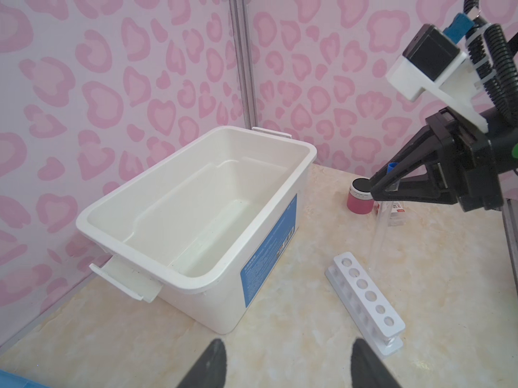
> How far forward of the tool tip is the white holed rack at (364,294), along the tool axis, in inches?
8.4
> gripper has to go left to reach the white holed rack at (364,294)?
no
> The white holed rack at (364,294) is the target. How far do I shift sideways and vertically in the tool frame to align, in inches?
right: 4.8, then down: 7.0
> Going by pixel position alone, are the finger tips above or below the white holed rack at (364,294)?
below
